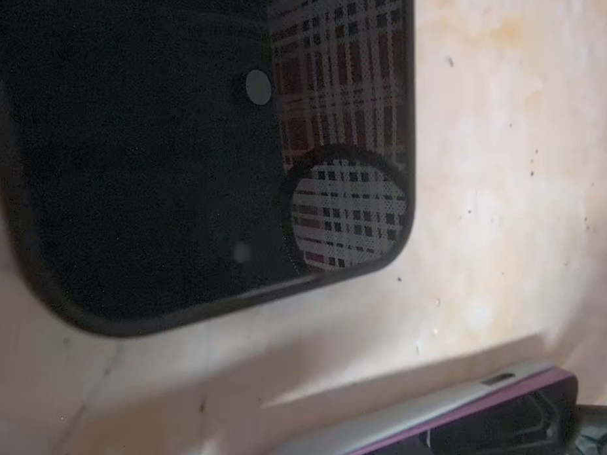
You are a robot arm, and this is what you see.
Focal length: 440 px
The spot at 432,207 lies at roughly 5 in from the camera.
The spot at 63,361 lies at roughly 3 in from the camera.
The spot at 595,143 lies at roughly 7 in from the camera.
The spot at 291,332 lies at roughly 4 in from the camera.
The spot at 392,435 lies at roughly 4 in from the camera.
